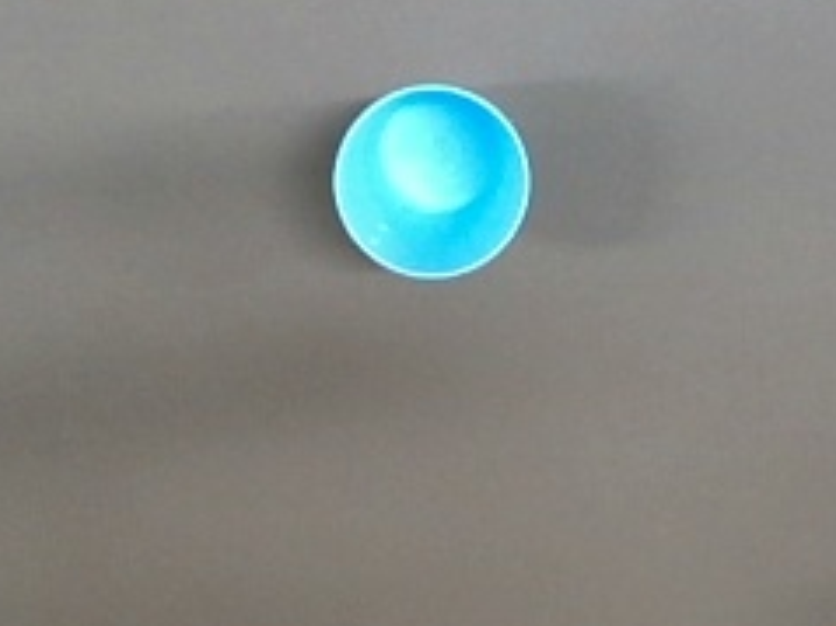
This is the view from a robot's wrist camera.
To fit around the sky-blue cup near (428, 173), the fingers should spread 8.2 cm.
